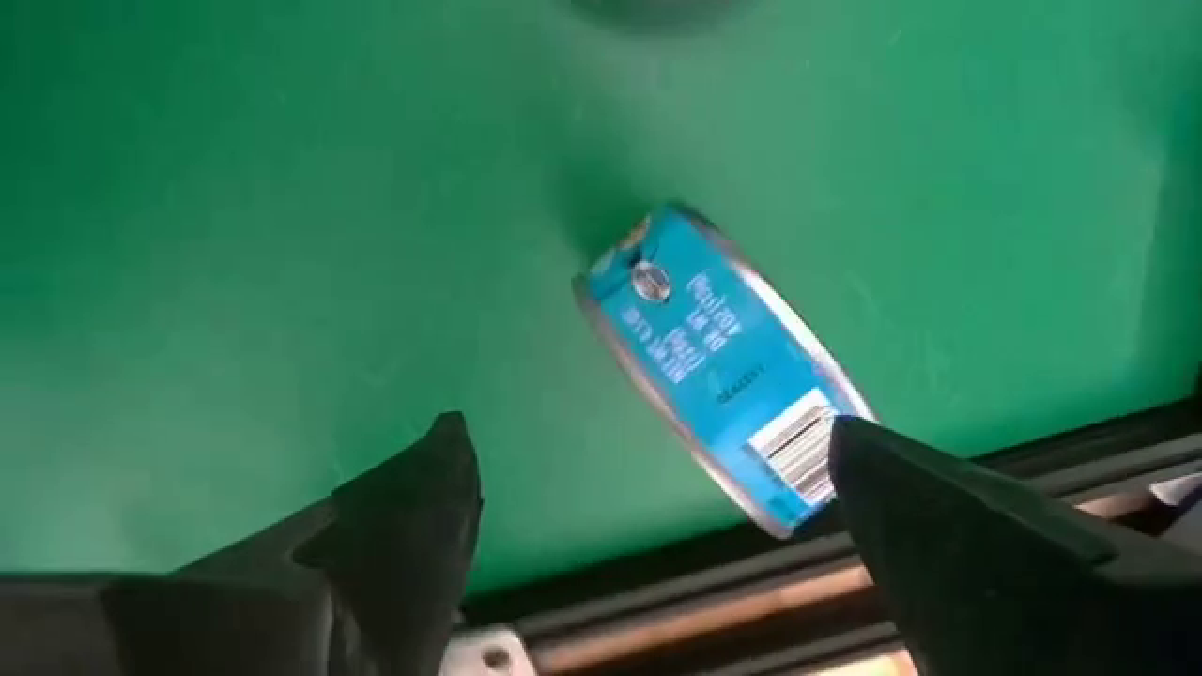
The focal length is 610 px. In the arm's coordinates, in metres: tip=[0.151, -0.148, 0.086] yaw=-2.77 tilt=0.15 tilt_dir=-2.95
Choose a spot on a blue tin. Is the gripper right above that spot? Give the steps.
Blue tin: at (722, 368)
Spot straight below the gripper: (646, 395)
Offset right in the picture ≈ 0.015 m
Offset up in the picture ≈ 0.007 m
Picture right, in the arm's axes = (cos(yaw), sin(yaw)) = (cos(-2.77), sin(-2.77)) = (-0.932, -0.363)
Picture up, in the arm's axes = (-sin(yaw), cos(yaw)) = (0.363, -0.932)
Move = offset right × picture right + offset up × picture up = 0.015 × (-0.932, -0.363) + 0.007 × (0.363, -0.932) = (-0.011, -0.012) m
Goal = tip + move = (0.151, -0.148) + (-0.011, -0.012) = (0.140, -0.160) m
Length of the move = √((-0.011)² + (-0.012)²) = 0.016 m
Lined up (within 0.02 m)? 0.016 < 0.02, so yes
